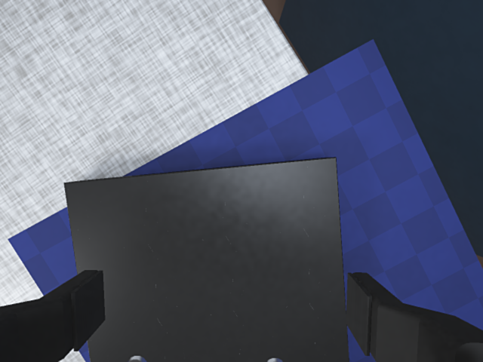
Input: If I'm looking through this camera, how far away is the box located at (216, 263) in m? Roughly is fine. Format: JSON
Output: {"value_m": 0.23}
Input: The box located at (216, 263) is to the right of the end effector, true? Format: JSON
Output: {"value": false}
Input: Say whether the surface at (186, 121) is left of the gripper. Format: JSON
Output: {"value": true}
Input: How far ahead of the fingertips, in the direction they point, is the surface at (339, 84) in m? Roughly is fine. Format: JSON
Output: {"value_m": 0.14}
Input: left/right + up/down from the gripper's centerline to the surface at (339, 84)
Report lengths in m. Roughly is fine. Format: JSON Use signs: + is right and down.
Output: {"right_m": 0.09, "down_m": -0.13}
Input: Tool frame: the surface at (186, 121)'s up/down offset from the tool axis in m? Roughly is fine. Format: JSON Use signs: + is down.
Output: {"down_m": -0.09}
Input: Should the hand be moved left or right to match up with the surface at (26, 216)? Format: JSON
Output: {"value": "left"}
Input: What advance is still needed to bring the fingertips level with the surface at (26, 216) in m? Roughly is fine. Format: JSON
Output: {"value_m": 0.12}
